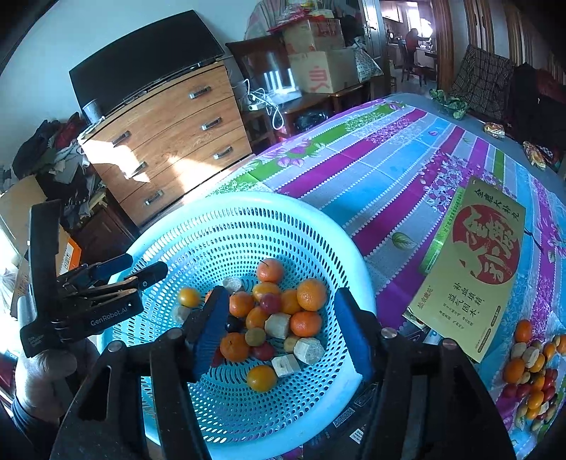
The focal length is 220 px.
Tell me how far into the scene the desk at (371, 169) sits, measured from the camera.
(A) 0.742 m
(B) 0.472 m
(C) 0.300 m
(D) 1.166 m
B
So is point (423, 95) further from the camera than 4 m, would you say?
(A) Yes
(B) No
B
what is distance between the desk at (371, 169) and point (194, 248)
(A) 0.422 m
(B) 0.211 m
A
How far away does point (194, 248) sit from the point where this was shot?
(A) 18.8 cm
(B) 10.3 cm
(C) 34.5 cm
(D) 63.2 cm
C
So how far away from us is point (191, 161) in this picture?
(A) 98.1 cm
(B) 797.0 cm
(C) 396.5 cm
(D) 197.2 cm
A
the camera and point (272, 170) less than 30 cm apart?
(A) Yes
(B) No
B
